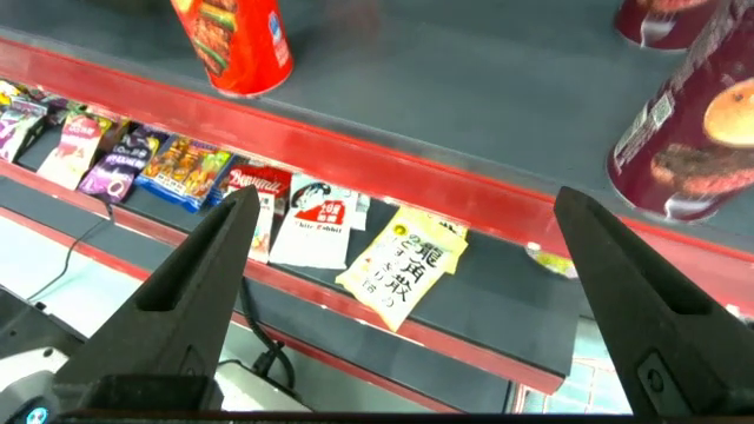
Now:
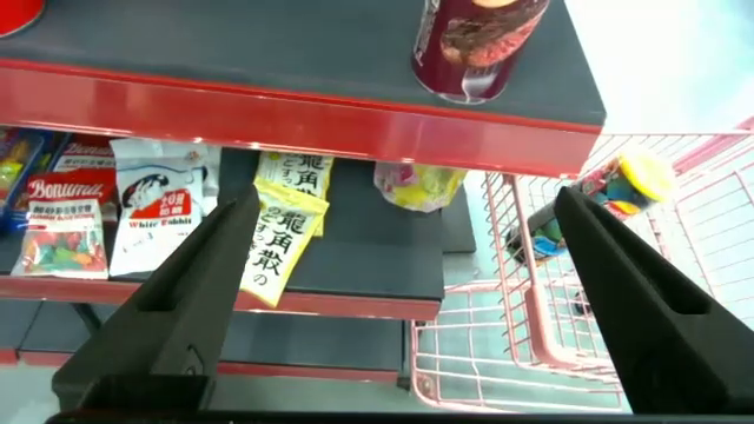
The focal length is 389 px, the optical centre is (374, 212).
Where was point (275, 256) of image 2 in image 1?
[405, 282]
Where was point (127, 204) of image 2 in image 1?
[295, 204]
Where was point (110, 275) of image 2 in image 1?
[269, 260]
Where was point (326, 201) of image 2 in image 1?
[465, 241]
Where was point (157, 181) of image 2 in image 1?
[321, 190]
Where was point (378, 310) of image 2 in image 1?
[493, 365]
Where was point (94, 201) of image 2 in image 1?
[272, 197]
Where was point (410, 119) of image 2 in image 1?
hidden
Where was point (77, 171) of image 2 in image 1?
[265, 167]
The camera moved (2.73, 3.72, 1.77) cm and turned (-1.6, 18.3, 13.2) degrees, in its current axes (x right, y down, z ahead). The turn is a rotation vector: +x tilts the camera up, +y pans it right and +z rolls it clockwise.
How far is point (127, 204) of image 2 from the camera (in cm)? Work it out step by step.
Same point in image 1: (295, 204)
Lens distortion: small
Without the rotation = (295, 204) rotated by (1.6, -18.3, -13.2) degrees = (152, 228)
Parallax in x = 152 - 127 = 25 px
Pixels from centre = 152 - 374 = -222 px
Depth = (focal length * move right - pixels from centre * move ahead) / parallax = (389 * 2.73 - (-222) * 1.77) / 25 = (1061.97 - (-392.94)) / 25 = 1454.91 / 25 = 58.2 cm
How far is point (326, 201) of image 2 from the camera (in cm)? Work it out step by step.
Same point in image 1: (465, 241)
Lens distortion: small
Without the rotation = (465, 241) rotated by (1.6, -18.3, -13.2) degrees = (343, 223)
Parallax in y = 223 - 201 = 22 px
Pixels from centre = 223 - 212 = 11 px
Depth = (focal length * move down - pixels from centre * move ahead) / parallax = (389 * 3.72 - 11 * 1.77) / 22 = (1447.08 - 19.47) / 22 = 1427.61 / 22 = 64.9 cm
